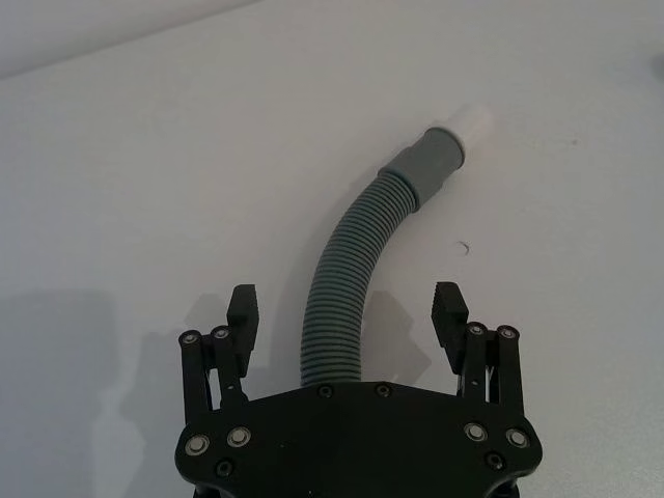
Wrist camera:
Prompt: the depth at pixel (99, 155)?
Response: about 24.0 cm

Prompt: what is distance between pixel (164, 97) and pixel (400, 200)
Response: about 17.6 cm

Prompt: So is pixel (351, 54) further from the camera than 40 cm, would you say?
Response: no

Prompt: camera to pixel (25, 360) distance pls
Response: about 18.7 cm

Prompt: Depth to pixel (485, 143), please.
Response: about 22.6 cm

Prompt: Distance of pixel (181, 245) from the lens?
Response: about 21.8 cm

